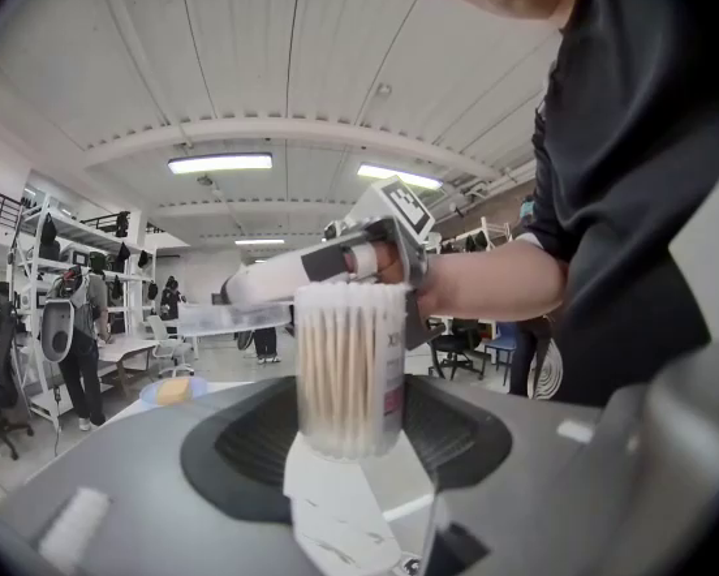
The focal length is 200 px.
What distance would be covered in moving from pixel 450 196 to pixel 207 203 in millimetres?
4320

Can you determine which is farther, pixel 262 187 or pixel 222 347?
pixel 222 347

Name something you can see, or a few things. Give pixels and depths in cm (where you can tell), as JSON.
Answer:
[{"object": "clear lid", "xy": [218, 322]}, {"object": "cotton swab container", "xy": [345, 369], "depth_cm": 7.5}]

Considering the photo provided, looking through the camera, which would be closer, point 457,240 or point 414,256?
point 414,256

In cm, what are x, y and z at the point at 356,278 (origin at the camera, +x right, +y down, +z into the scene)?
(-0.2, -0.7, 13.4)

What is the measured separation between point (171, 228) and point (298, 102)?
386.6 centimetres

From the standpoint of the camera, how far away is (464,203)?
10.416 feet

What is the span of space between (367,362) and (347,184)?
3.406 meters

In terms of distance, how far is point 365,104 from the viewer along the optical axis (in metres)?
1.467

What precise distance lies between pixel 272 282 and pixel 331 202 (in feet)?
12.910

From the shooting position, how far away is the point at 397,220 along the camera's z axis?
14.7 centimetres

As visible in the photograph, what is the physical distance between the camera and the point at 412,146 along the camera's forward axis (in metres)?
1.972

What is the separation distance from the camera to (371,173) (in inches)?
84.36

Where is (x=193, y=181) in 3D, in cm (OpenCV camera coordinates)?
(-250.3, -162.3, 214.7)

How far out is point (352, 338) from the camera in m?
0.074

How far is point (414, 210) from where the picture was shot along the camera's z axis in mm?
172

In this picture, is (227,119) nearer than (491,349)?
Yes

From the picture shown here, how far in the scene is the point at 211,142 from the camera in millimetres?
1552
